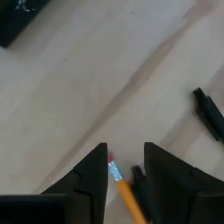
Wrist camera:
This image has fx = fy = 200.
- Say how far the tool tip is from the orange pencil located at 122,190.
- 4.8 centimeters
